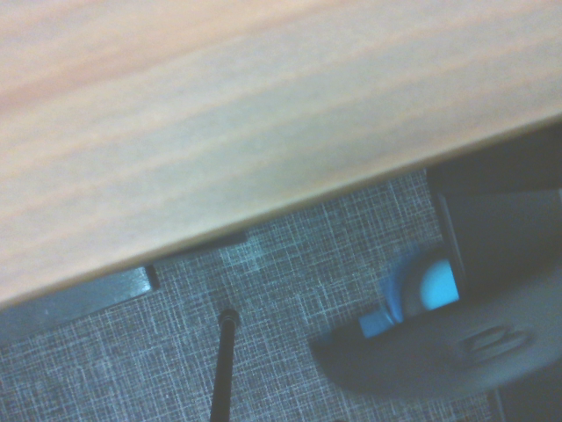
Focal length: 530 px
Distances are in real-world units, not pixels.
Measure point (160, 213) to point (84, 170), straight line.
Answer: 0.5 inches.
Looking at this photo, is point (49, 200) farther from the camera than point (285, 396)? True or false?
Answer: False.
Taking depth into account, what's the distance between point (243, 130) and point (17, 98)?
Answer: 1.2 inches.
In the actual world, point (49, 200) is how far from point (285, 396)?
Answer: 31.8 inches.
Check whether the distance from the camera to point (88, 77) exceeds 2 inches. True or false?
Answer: True.
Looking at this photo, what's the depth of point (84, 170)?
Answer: 2.9 inches.
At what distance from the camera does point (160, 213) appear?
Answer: 2.9 inches.
